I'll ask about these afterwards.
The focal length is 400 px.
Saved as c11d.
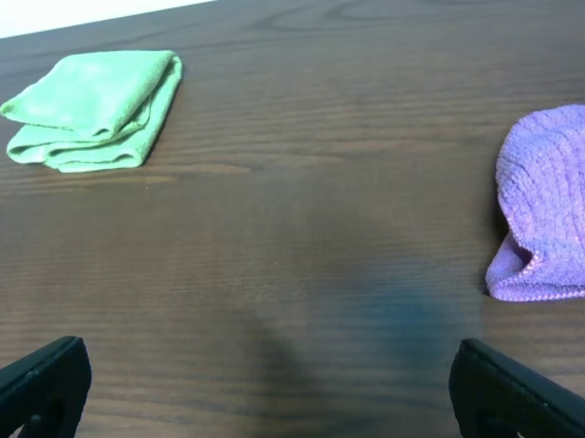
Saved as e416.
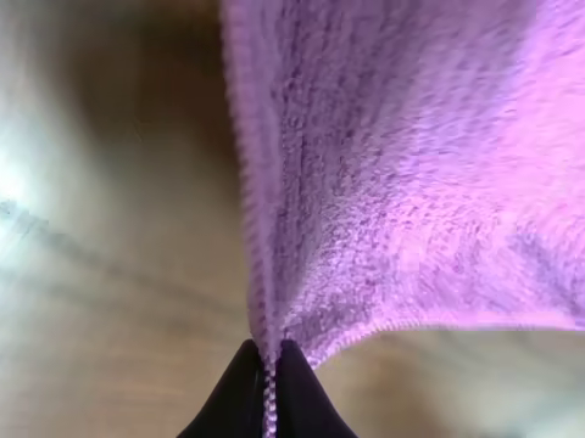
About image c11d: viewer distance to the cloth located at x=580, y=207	23.6 centimetres
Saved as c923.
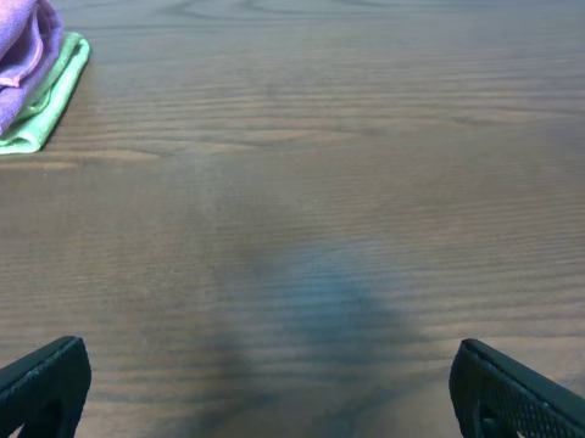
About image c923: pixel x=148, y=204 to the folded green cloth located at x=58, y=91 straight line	15.3 centimetres
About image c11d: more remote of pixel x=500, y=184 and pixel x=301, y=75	pixel x=301, y=75
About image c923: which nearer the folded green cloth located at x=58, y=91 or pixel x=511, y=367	pixel x=511, y=367
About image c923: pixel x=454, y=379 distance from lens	9.7 centimetres
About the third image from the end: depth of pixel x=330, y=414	19.4 centimetres
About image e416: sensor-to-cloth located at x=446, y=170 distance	13.3 centimetres
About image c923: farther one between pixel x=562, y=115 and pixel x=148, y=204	pixel x=562, y=115
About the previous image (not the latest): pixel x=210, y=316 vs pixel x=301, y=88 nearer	pixel x=301, y=88
